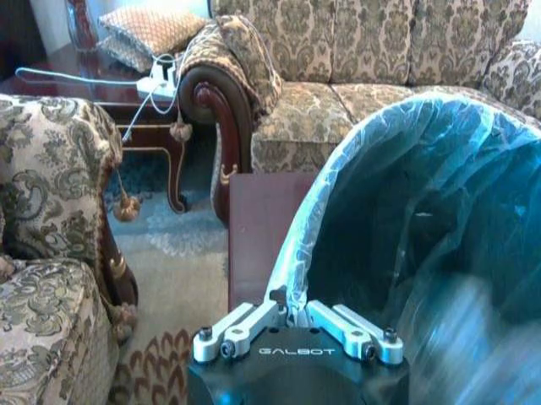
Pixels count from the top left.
Operator: How much farther than the spot at (197, 43) is the spot at (496, 57) from the camera, in meters?
Robot: Approximately 0.53 m
Operator: How far from the camera would you say the spot at (64, 71) is, in meters?
Robot: Approximately 1.43 m
Operator: Estimate the camera's range to the spot at (13, 270). Measure in meters.
Robot: Approximately 0.65 m
Operator: Of the spot at (412, 86) and the spot at (186, 22), which sits deeper in the scene?
Robot: The spot at (412, 86)
